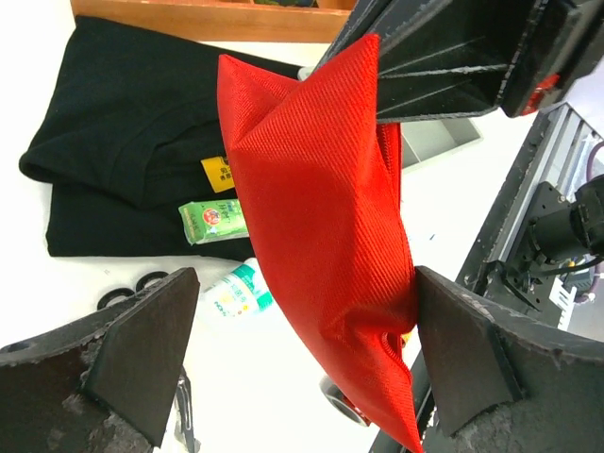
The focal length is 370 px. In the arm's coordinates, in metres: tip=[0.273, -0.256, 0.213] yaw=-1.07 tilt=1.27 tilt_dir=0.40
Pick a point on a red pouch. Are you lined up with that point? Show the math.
Red pouch: at (315, 167)
Going straight down, the gripper lands at: (301, 273)
Error right in the picture ≈ -0.009 m, after correcting for the viewing angle (in raw pixels, the point is right of the landing spot)
Error up in the picture ≈ 0.025 m
Picture right, in the arm's axes = (cos(yaw), sin(yaw)) = (cos(-1.07), sin(-1.07)) = (0.480, -0.877)
Picture up, in the arm's axes = (-sin(yaw), cos(yaw)) = (0.877, 0.480)
Move = error right × picture right + error up × picture up = -0.009 × (0.480, -0.877) + 0.025 × (0.877, 0.480) = (0.018, 0.020) m
Target = tip + move = (0.273, -0.256) + (0.018, 0.020) = (0.291, -0.236) m
Distance to move = √(0.018² + 0.020²) = 0.027 m
Lined up (within 0.02 m)? 0.027 ≥ 0.02, so no
